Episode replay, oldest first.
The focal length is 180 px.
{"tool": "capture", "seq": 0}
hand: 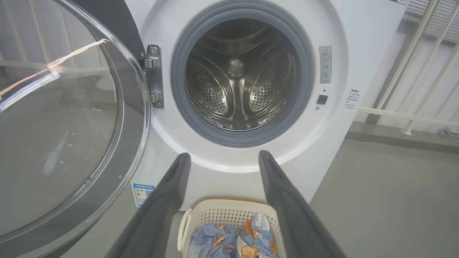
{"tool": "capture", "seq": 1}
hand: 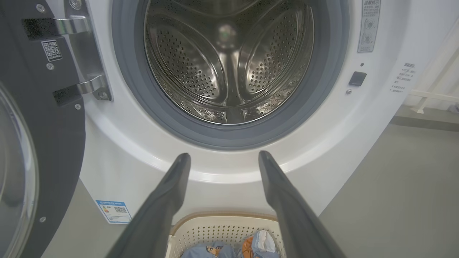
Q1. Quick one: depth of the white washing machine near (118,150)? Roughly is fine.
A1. 13 inches

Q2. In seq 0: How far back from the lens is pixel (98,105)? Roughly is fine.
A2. 10 inches

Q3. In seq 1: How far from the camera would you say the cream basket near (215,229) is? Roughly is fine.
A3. 17 inches

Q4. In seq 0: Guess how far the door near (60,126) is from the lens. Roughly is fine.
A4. 9 inches

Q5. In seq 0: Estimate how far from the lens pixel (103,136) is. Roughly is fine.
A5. 11 inches

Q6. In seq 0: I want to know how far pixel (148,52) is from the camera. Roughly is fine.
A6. 15 inches

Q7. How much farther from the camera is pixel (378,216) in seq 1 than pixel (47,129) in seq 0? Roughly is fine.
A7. 16 inches

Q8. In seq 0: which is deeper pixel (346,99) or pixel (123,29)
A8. Pixel (346,99)

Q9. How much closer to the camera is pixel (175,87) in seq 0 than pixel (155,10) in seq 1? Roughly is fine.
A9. 3 inches

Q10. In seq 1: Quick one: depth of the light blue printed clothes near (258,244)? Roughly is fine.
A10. 16 inches

